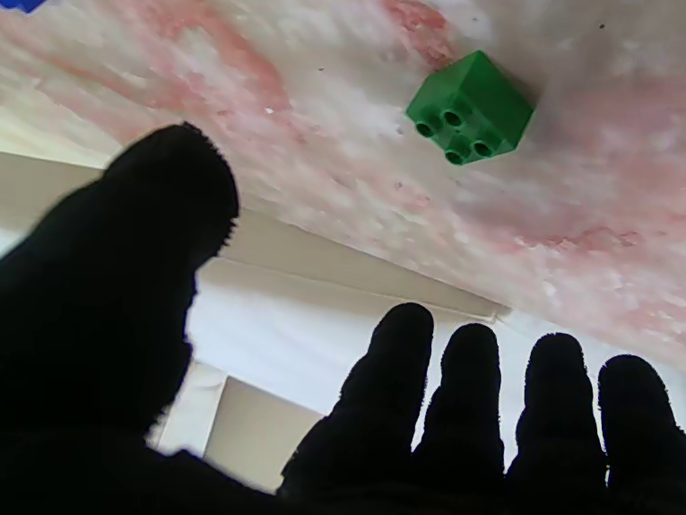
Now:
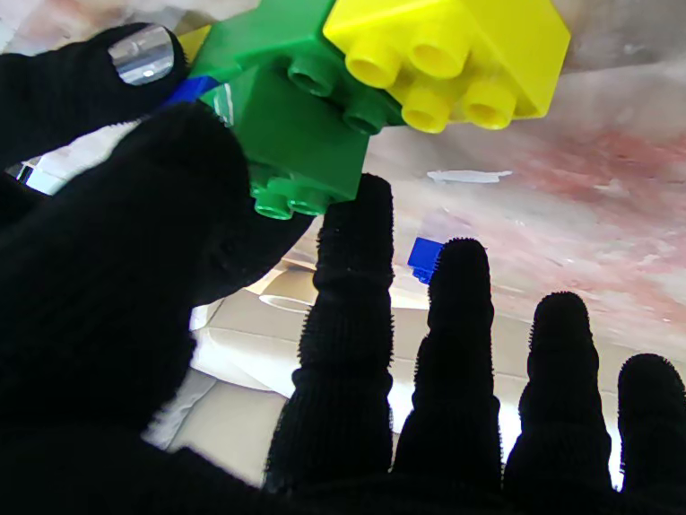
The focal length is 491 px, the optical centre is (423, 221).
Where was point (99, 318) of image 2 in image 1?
on the gripper
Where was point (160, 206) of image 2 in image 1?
on the gripper
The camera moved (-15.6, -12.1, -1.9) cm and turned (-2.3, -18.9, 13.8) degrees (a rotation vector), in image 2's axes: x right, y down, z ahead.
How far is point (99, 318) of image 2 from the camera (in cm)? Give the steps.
Same point in image 1: it moves with the camera, so can't triangulate
Depth ≈ 5.6 cm
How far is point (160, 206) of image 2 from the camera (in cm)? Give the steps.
Same point in image 1: it moves with the camera, so can't triangulate
Depth ≈ 6.6 cm
